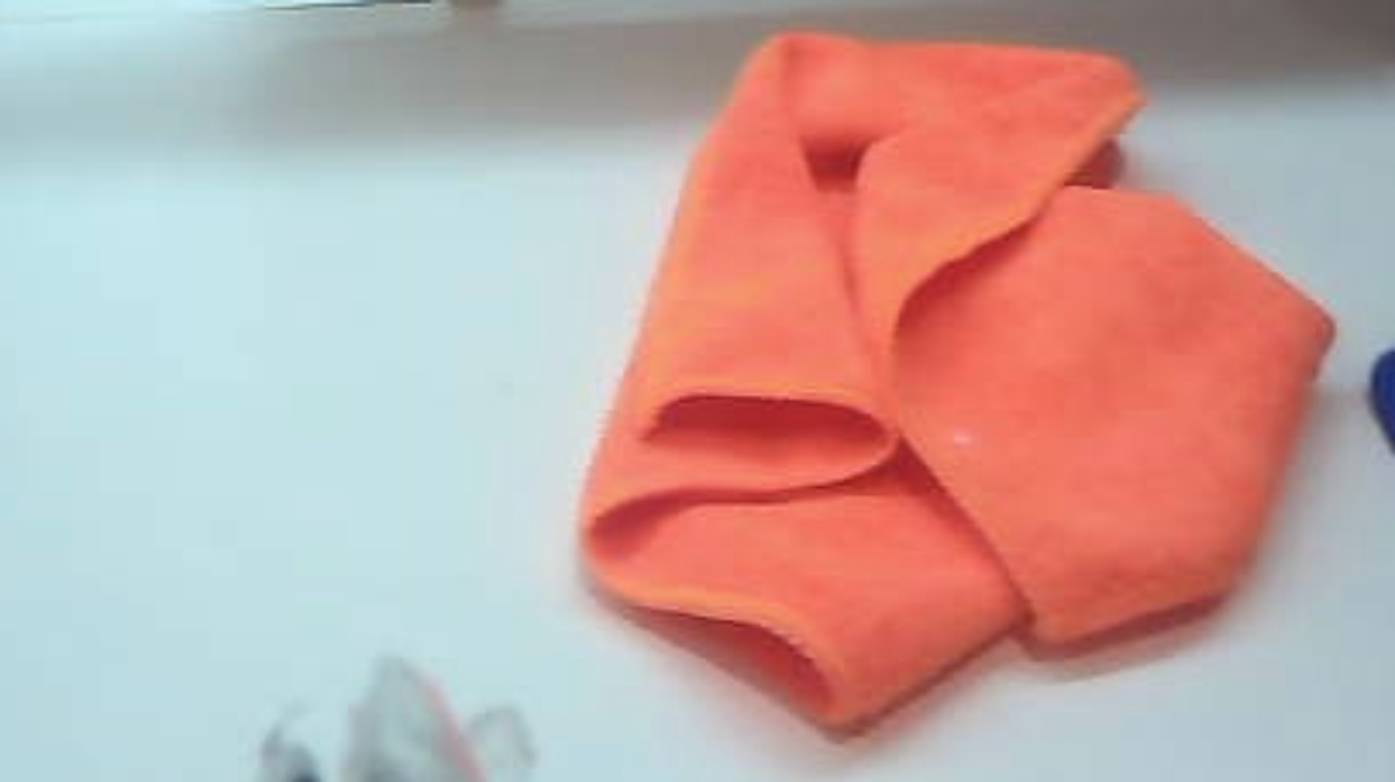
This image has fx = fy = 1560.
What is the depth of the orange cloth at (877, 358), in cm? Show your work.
Real size ≈ 14.9 cm
Edge pixels: (655, 279), (1272, 498)
Apparent size = √((1272 - 655)² + (498 - 279)²) = 655 px
Depth = focal length · real size / apparent size = 1560 · 14.9 / 655 = 35.5 cm
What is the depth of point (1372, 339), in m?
0.398
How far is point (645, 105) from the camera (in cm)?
53.3
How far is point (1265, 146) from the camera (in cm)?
49.0
